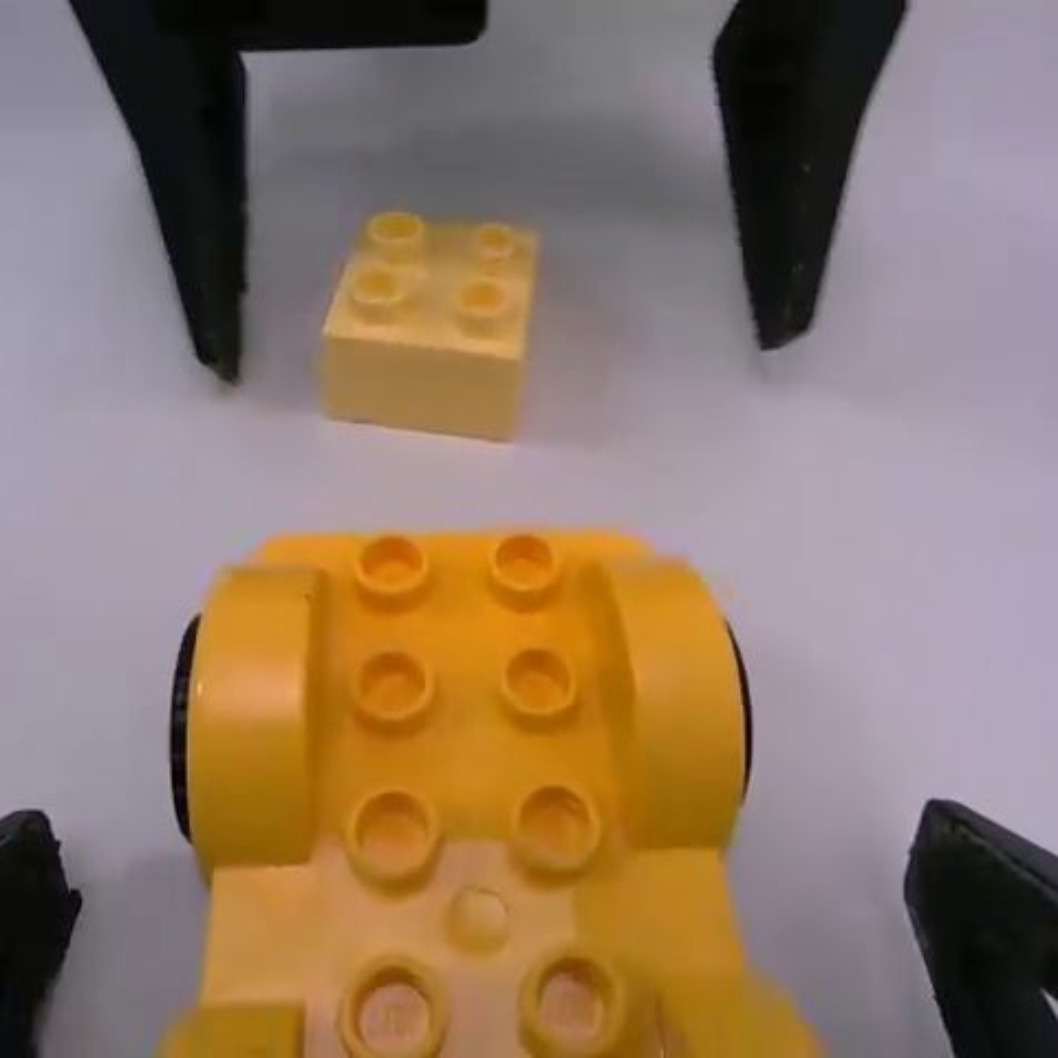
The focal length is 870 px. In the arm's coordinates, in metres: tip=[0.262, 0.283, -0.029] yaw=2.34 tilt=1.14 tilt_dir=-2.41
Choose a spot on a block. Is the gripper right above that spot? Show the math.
Block: at (430, 309)
Where the gripper would land: (487, 856)
Error right in the picture ≈ -0.010 m
Error up in the picture ≈ 0.083 m
Picture right, in the arm's axes = (cos(yaw), sin(yaw)) = (cos(2.34), sin(2.34)) = (-0.696, 0.718)
Picture up, in the arm's axes = (-sin(yaw), cos(yaw)) = (-0.718, -0.696)
Move = error right × picture right + error up × picture up = -0.010 × (-0.696, 0.718) + 0.083 × (-0.718, -0.696) = (-0.053, -0.065) m
Target = tip + move = (0.262, 0.283) + (-0.053, -0.065) = (0.209, 0.218) m
Distance to move = √((-0.053)² + (-0.065)²) = 0.084 m
Lined up (within 0.02 m)? 0.084 ≥ 0.02, so no
